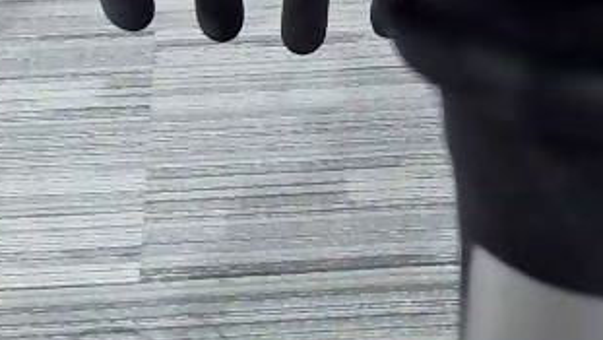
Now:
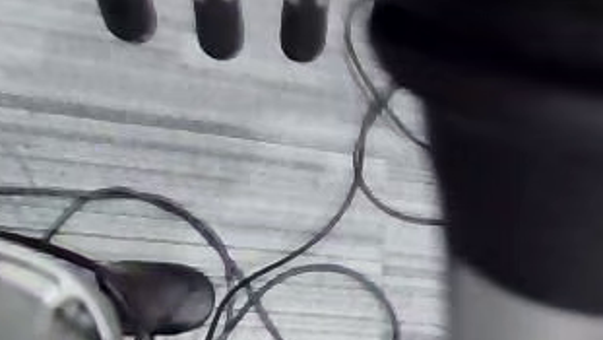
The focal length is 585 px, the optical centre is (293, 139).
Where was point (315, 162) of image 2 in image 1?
hidden
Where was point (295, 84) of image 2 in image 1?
hidden
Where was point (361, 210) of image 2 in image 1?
hidden
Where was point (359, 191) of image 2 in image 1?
hidden
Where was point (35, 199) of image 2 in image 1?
out of view
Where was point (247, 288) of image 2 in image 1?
out of view
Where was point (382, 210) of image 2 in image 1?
out of view
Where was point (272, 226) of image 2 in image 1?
out of view
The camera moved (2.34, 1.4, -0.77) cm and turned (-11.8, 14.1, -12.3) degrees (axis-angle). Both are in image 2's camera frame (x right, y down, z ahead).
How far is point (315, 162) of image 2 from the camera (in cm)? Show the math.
Match in image 1: hidden, so can't triangulate
Estimated depth ~ 62.9 cm
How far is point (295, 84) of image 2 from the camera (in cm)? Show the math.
Match in image 1: hidden, so can't triangulate
Estimated depth ~ 64.3 cm
